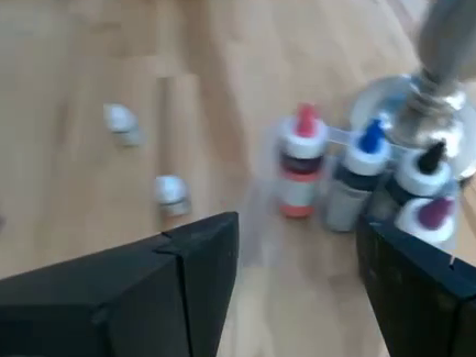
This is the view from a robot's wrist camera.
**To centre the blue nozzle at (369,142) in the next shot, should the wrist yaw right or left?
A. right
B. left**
A.

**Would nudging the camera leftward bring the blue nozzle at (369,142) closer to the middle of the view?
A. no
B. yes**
A.

